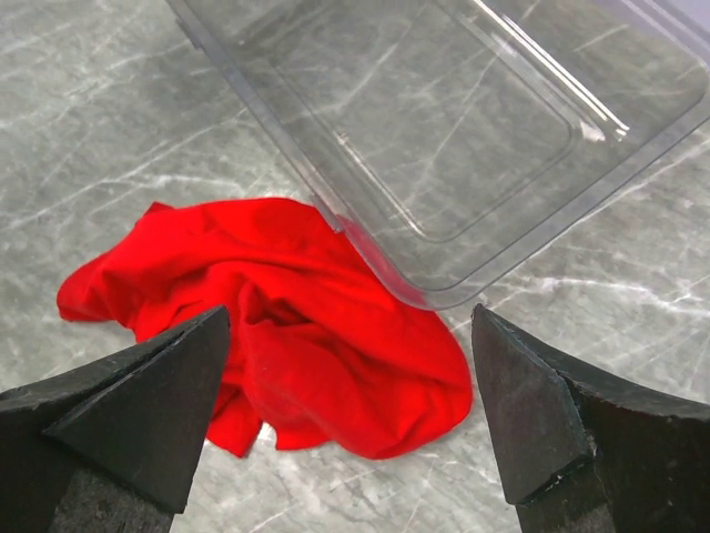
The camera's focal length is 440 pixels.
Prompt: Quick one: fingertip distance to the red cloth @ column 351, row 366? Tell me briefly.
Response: Right now, the red cloth @ column 351, row 366 is 16.9 centimeters from the gripper tips.

